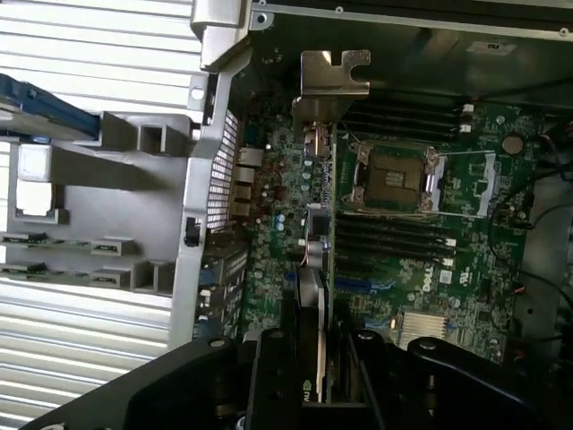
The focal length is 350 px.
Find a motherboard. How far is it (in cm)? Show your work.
Pixel: (418, 272)
Edges: (252, 204), (525, 236)
Size in the image = sqrt((525 - 252)^2 + (236 - 204)^2) = 275 px
Actual size ≈ 28.5 cm
Distance = focal length * actual size / size in the image = 350 * 28.5 / 275 = 36.3 cm
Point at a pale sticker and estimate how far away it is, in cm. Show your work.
Pixel: (488, 48)
Edges: (470, 46), (513, 51)
Size in the image = sqrt((513 - 470)^2 + (51 - 46)^2) = 43 px
Actual size ≈ 3.1 cm
Distance = focal length * actual size / size in the image = 350 * 3.1 / 43 = 25.2 cm
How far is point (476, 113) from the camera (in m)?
0.360
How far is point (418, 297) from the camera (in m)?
0.370
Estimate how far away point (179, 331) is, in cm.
23.5
